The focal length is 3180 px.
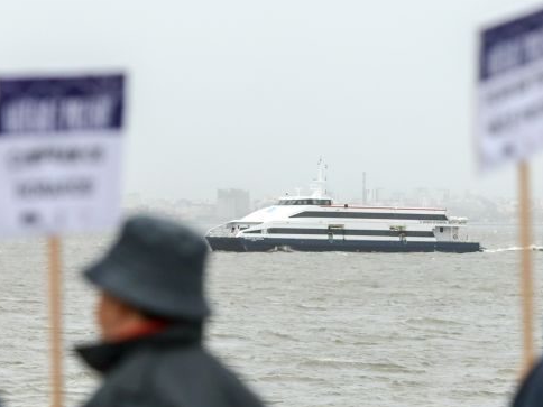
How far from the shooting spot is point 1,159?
7378 mm

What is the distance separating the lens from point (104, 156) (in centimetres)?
741

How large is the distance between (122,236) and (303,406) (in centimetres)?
3402

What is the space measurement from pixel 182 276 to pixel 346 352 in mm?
51043

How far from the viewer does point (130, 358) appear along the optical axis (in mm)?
6529

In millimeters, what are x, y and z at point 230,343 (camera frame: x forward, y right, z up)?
(60093, -772, -2646)

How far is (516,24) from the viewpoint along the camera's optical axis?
7.54 metres

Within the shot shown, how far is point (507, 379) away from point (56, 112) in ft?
139

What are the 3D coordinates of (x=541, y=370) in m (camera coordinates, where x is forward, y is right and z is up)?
(6.09, 0.52, -0.32)

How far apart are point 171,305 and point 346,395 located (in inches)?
1467

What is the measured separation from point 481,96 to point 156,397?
5.16ft

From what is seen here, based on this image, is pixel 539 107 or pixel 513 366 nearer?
pixel 539 107

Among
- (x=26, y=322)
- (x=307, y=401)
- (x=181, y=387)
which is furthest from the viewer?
(x=26, y=322)

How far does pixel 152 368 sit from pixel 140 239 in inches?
14.4

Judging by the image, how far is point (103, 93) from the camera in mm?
7341

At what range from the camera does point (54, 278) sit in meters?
7.71

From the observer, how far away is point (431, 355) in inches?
2262

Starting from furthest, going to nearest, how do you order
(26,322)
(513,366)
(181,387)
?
(26,322), (513,366), (181,387)

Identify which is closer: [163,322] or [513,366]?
[163,322]

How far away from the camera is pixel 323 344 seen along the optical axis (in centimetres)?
6107

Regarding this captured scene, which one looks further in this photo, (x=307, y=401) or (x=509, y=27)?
(x=307, y=401)

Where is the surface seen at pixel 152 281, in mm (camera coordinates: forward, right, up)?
(6657, -249, -164)

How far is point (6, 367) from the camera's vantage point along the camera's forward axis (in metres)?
48.2
